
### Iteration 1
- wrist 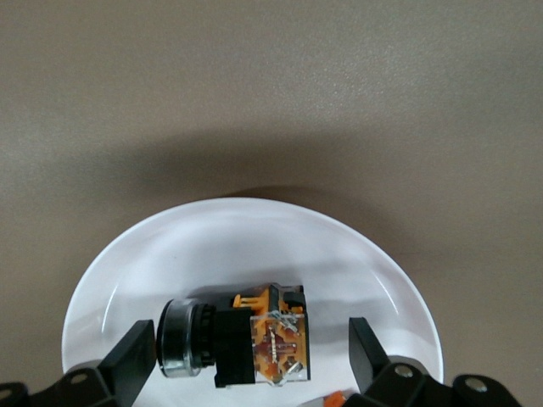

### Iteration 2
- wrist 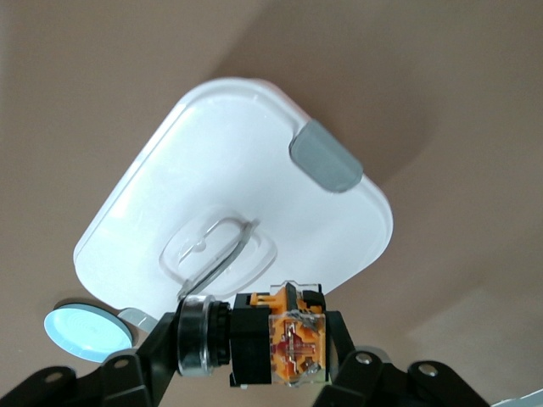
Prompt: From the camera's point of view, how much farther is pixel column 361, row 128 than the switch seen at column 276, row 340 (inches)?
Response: roughly 10.8 inches

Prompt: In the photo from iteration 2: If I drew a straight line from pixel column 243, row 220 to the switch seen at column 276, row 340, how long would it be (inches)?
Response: roughly 7.1 inches

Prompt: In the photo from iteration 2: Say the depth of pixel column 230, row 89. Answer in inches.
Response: roughly 9.8 inches

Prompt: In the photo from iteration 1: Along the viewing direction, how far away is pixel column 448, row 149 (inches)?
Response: roughly 5.8 inches

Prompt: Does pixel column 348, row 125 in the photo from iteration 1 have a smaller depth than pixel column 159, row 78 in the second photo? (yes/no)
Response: yes

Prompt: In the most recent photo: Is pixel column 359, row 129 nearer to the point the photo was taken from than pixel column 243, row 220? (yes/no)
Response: no

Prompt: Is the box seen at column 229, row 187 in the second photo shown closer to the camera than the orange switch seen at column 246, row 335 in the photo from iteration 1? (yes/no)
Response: no

